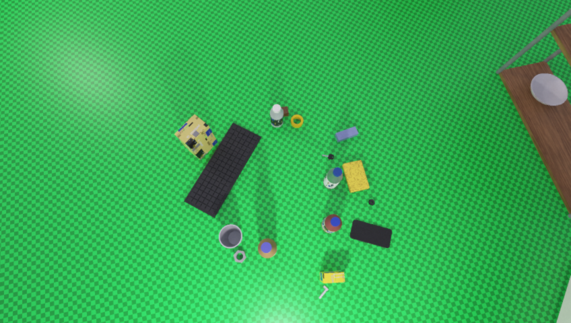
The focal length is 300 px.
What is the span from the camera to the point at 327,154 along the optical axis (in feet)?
3.910

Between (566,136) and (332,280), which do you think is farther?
(566,136)

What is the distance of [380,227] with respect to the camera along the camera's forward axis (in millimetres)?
1105

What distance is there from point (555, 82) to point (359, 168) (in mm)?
933

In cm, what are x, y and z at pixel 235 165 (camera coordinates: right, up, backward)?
(-19.1, -1.7, -115.2)

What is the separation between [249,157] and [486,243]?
0.931 meters

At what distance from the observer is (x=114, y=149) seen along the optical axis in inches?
46.40

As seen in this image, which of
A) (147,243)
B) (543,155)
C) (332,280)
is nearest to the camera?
(332,280)

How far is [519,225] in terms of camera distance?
1.126 m

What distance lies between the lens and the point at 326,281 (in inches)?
38.39

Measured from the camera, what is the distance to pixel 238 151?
1172 millimetres

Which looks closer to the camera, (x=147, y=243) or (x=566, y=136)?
(x=147, y=243)

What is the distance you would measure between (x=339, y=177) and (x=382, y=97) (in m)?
0.463

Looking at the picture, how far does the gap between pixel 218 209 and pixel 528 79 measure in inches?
55.31

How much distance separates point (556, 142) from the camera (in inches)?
47.69

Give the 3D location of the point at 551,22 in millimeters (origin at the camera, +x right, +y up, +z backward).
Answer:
(1233, 645, -1404)

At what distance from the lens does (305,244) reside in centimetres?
109.0

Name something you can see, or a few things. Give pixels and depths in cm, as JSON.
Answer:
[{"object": "keyboard", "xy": [223, 170], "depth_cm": 114.6}, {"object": "phone", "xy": [371, 233], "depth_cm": 109.8}, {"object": "box", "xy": [332, 276], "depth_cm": 98.0}, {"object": "bottle", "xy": [277, 116], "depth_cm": 113.0}]
